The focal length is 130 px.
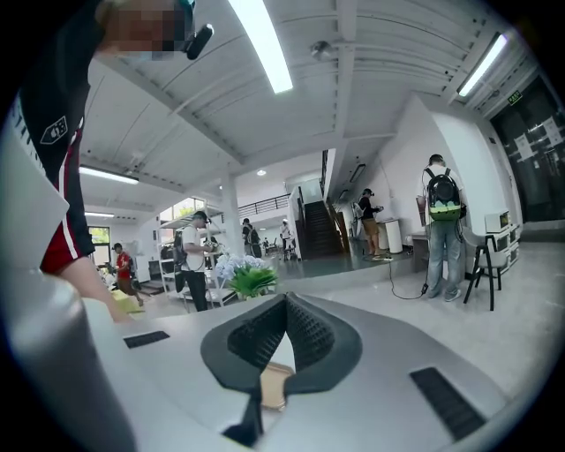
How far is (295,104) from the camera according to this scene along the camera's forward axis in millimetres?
1596

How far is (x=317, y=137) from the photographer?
234.1cm

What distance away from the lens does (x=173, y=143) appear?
5.595 feet

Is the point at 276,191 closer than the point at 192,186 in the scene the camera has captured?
No

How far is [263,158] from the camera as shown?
2617 millimetres

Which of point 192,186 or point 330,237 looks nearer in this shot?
point 192,186

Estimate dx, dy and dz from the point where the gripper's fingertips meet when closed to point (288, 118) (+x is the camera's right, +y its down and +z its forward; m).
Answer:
(0.058, -1.901, 1.760)

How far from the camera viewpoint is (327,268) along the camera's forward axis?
275.7 cm

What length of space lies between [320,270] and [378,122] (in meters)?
3.29

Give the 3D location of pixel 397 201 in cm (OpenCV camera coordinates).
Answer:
(267.3, -64.9, 259.5)

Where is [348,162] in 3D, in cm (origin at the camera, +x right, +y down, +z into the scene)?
(187.5, -196.9, 352.6)

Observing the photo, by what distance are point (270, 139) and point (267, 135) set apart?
4.82 inches

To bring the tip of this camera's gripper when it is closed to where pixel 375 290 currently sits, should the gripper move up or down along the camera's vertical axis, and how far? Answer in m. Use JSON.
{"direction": "down", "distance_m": 0.956}

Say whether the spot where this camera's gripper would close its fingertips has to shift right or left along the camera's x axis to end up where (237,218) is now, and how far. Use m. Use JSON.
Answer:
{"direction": "left", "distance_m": 1.062}

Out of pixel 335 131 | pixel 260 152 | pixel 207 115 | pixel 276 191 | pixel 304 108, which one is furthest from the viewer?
pixel 276 191

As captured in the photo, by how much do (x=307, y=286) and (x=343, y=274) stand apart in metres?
0.70

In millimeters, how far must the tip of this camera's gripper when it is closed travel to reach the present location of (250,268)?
322

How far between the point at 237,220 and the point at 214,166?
1.40m

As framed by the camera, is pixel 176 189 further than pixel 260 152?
Yes

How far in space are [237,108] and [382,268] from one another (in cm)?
352.5

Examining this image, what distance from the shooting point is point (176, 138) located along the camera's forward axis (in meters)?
1.63

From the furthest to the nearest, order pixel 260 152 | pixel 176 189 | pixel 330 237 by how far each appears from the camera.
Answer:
pixel 330 237 → pixel 176 189 → pixel 260 152

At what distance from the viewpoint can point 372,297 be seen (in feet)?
5.46

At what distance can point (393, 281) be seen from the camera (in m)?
1.90

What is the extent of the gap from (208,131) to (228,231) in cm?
196.3

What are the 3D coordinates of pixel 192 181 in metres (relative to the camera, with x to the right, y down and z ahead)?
(-2.506, -1.282, 3.062)

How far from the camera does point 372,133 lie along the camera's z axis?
6.901ft
